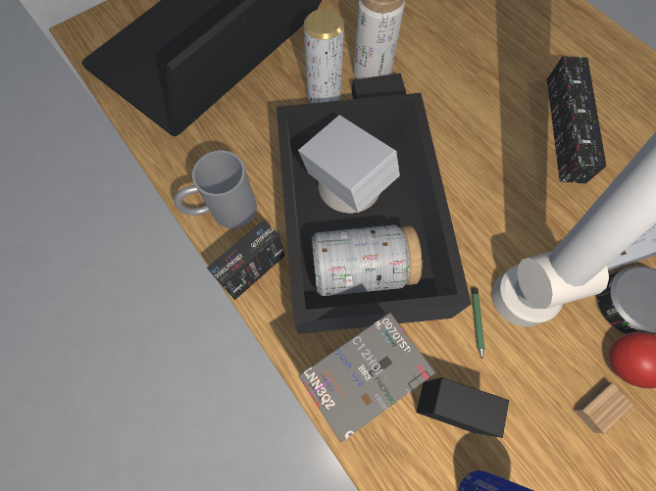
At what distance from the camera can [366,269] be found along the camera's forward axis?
1.528 ft

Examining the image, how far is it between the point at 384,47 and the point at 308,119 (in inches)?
6.18

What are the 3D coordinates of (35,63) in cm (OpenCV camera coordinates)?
(-124.8, -77.7, 170.2)

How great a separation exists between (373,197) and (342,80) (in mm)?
276

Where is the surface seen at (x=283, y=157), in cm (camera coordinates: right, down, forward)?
(-5.8, -11.4, 52.4)

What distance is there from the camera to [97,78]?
67.1 cm

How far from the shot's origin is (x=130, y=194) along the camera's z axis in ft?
4.796

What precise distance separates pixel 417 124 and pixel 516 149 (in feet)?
0.582

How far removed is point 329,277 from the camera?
18.33 inches

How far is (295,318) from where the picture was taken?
443 mm

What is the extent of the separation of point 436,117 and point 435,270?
262 mm

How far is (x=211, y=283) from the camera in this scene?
52.48 inches

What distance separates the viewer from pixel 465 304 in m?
0.451

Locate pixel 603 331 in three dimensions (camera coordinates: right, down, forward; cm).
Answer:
(34.9, 11.0, 51.6)

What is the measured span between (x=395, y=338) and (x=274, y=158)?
1.193ft

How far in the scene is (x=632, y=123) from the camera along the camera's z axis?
0.639m

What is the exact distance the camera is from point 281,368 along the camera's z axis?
0.494 m
